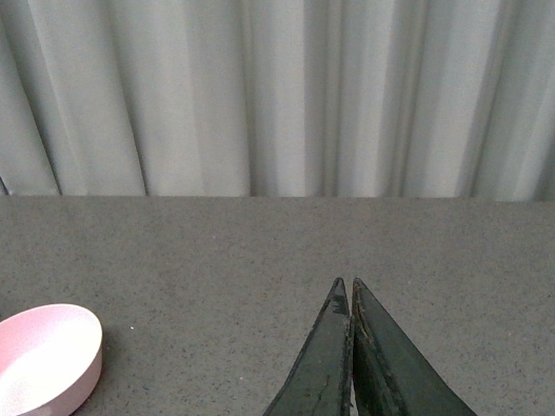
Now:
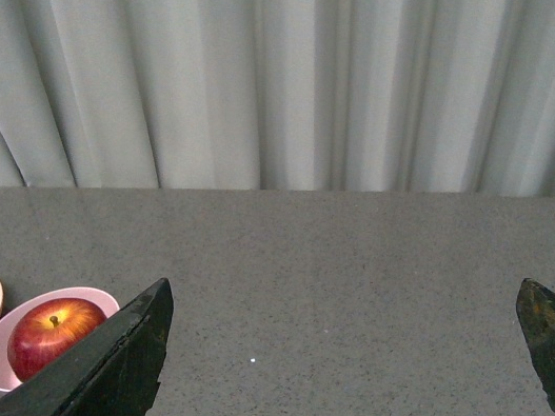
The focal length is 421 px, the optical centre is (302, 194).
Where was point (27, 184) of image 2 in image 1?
[10, 193]
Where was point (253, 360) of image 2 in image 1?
[241, 379]
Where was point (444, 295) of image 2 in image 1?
[439, 306]
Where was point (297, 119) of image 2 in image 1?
[287, 124]
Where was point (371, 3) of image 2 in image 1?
[362, 5]
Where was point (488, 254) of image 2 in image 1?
[483, 262]
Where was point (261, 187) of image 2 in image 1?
[251, 194]
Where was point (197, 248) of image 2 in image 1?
[185, 258]
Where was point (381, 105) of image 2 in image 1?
[373, 110]
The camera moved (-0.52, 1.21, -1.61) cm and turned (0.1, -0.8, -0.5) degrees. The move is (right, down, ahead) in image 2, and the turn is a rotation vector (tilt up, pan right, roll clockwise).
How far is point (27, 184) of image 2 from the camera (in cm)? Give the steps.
In image 1: (10, 193)
Lens distortion: small
Corrected for the turn = (10, 193) rotated by (-0.1, 0.8, 0.5) degrees = (19, 191)
Parallax in x = 19 - 27 = -8 px, too small to triangulate
Depth by eye: about 71.8 cm
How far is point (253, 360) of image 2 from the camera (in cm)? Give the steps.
In image 1: (241, 379)
Lens distortion: small
Corrected for the turn = (241, 379) rotated by (-0.1, 0.8, 0.5) degrees = (245, 379)
Parallax in y = 379 - 360 = 19 px
Pixels from centre = 379 - 194 = 185 px
Depth = (focal length * move down - pixels from centre * move ahead) / parallax = (421 * 1.21 - 185 * (-1.61)) / 19 = (509.41 - (-297.85)) / 19 = 807.26 / 19 = 42.5 cm
